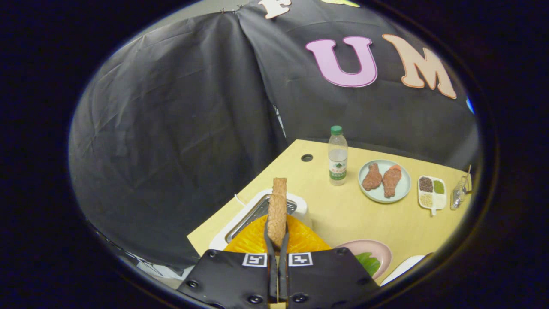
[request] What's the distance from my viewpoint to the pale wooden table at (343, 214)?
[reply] 35.5 cm
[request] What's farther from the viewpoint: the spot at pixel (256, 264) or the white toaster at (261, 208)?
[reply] the white toaster at (261, 208)
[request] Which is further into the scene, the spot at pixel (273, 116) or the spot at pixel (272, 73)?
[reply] the spot at pixel (273, 116)
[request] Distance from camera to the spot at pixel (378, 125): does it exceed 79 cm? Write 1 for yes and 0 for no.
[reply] 0
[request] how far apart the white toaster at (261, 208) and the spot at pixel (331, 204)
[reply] 24.3 cm
